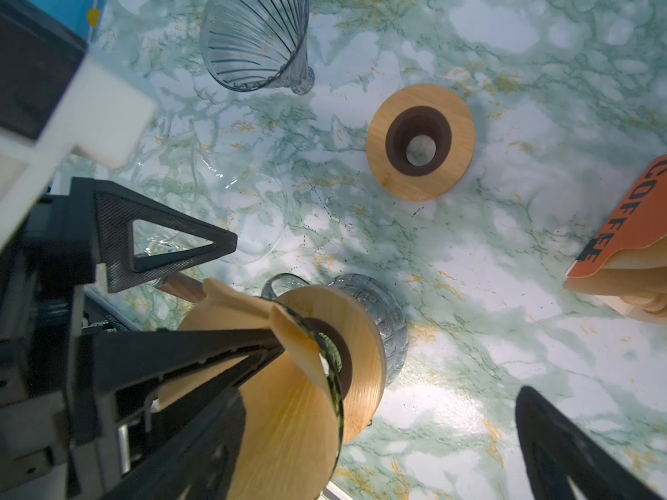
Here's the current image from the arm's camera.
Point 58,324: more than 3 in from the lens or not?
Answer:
Yes.
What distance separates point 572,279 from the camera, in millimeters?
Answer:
202
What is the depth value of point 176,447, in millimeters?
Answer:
73
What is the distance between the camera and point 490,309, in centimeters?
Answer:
23.8
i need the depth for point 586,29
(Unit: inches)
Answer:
8.0
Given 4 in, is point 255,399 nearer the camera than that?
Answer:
No.
